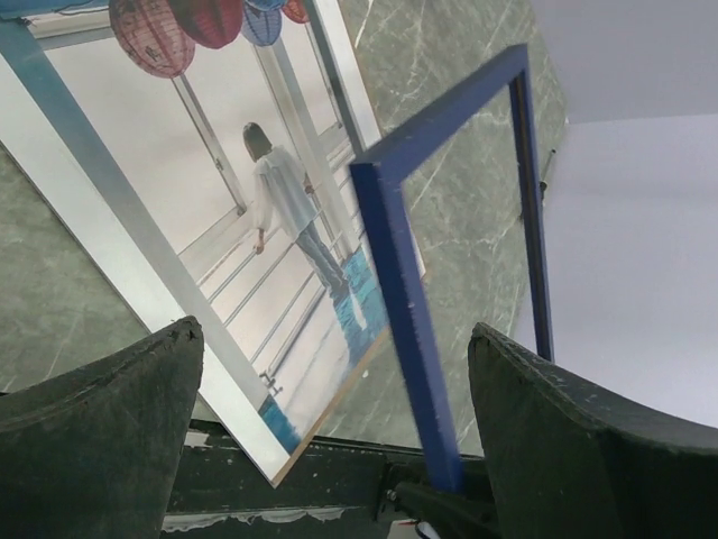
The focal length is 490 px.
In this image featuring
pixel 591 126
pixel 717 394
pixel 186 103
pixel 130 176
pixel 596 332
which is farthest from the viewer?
pixel 591 126

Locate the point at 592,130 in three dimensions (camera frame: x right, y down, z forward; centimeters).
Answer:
(47.9, -28.4, 99.1)

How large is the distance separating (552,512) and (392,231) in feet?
0.619

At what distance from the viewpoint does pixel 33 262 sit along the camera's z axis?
0.882 ft

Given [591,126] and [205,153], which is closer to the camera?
[205,153]

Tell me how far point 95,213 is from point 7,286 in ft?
0.204

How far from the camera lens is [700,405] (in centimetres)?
73.9

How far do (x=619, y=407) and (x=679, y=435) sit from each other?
0.057ft

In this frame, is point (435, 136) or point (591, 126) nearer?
point (435, 136)

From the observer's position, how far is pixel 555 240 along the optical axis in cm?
96.0

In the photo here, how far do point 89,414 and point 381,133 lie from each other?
0.460 metres

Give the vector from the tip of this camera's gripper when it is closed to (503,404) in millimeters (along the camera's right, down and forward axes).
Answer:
(41, 13, -36)

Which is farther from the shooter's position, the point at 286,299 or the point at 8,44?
the point at 286,299

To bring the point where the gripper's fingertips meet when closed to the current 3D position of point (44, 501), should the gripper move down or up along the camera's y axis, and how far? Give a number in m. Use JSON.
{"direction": "down", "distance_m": 0.017}

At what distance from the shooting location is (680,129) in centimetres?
89.5

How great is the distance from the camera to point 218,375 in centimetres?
37.2

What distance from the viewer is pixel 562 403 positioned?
85mm

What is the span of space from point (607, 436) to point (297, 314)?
37.5 centimetres

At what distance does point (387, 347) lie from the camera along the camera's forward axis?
0.560 m

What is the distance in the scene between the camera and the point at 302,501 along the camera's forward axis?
1.550 ft

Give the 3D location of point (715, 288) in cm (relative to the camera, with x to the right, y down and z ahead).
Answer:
(57.7, 3.0, 78.0)

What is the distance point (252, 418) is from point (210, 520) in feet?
0.277

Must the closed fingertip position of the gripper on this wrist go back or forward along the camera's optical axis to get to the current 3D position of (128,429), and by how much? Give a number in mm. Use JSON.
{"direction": "back", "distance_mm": 50}

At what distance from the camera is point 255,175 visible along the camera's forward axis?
1.246ft

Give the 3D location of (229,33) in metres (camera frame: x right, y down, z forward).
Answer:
(-0.094, -0.171, 0.349)

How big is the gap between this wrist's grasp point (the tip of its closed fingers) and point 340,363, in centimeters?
34.8

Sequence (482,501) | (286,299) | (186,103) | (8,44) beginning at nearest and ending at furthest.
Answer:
(8,44), (186,103), (482,501), (286,299)
